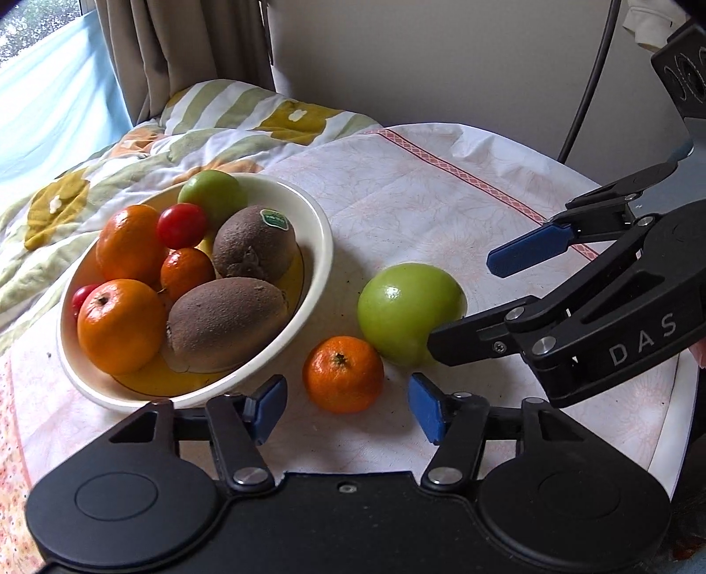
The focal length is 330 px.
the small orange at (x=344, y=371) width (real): 38 mm.
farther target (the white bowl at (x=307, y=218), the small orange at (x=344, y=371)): The white bowl.
